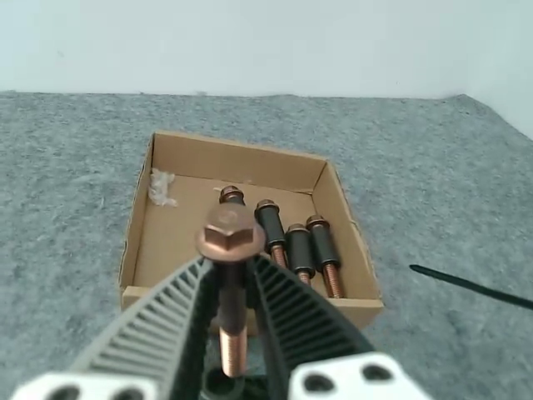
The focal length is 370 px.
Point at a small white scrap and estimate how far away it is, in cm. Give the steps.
Location: (160, 179)
Endpoints: (162, 172), (162, 205)
Size in the image = 205 − 172 = 33 px
True size ≈ 2.7 cm
Distance from the camera = focal length × true size ÷ size in the image = 370 × 2.7 ÷ 33 = 30.3 cm
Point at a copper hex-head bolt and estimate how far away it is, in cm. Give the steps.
Location: (328, 260)
Endpoints: (317, 259), (337, 254)
Size in the image = √((337 − 317)² + (259 − 254)²) = 21 px
True size ≈ 1.6 cm
Distance from the camera = focal length × true size ÷ size in the image = 370 × 1.6 ÷ 21 = 28.2 cm
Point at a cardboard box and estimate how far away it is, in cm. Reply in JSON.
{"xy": [302, 182], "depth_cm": 34.6}
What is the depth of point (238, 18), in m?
0.422
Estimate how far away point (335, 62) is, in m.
0.518
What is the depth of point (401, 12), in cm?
50.4
